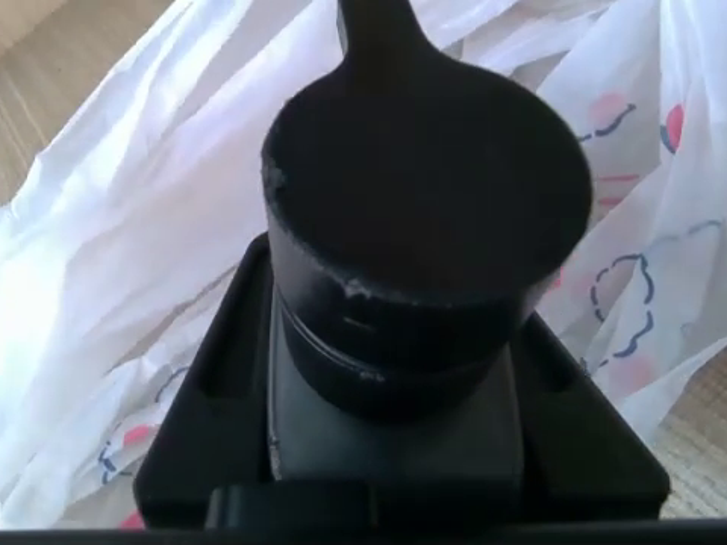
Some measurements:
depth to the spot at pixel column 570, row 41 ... 20 cm
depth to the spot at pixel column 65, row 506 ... 18 cm
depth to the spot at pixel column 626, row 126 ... 18 cm
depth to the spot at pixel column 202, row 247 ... 21 cm
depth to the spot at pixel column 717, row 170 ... 13 cm
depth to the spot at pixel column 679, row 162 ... 14 cm
